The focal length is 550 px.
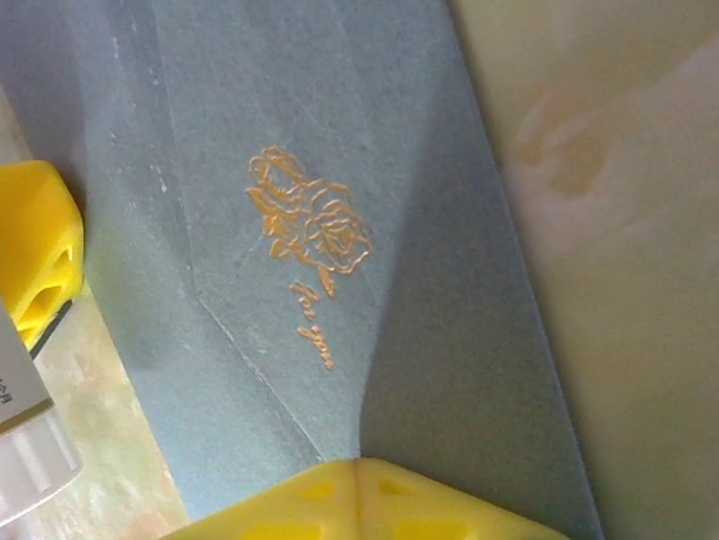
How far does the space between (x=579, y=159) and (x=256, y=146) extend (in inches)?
1.79

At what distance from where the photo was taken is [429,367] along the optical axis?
0.076 metres

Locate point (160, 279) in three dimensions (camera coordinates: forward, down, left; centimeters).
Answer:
(11.0, 0.2, 4.0)

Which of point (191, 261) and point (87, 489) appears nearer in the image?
point (191, 261)

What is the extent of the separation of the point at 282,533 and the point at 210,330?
4.5 cm

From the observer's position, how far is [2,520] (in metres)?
0.096

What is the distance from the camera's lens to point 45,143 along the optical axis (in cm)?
12.1

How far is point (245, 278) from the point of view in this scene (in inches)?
3.65

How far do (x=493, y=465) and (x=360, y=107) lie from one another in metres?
0.050

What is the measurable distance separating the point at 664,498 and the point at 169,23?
0.092 meters

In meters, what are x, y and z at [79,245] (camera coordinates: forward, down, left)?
(0.121, -0.005, 0.062)

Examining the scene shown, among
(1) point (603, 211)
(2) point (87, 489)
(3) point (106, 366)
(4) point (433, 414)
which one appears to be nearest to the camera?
(1) point (603, 211)

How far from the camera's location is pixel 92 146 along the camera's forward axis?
10.9cm

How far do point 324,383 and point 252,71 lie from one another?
4.9 centimetres

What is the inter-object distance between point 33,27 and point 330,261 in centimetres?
8.2

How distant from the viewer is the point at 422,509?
0.238 feet

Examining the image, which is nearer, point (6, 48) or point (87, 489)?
point (6, 48)

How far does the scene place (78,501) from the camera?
8.07 inches

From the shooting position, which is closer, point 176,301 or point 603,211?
point 603,211

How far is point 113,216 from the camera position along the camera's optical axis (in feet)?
0.370

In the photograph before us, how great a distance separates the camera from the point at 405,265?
0.072 m

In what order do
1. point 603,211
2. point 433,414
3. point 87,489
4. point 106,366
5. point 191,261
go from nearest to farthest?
1. point 603,211
2. point 433,414
3. point 191,261
4. point 106,366
5. point 87,489

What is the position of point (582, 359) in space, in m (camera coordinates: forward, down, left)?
(0.063, 0.010, -0.025)
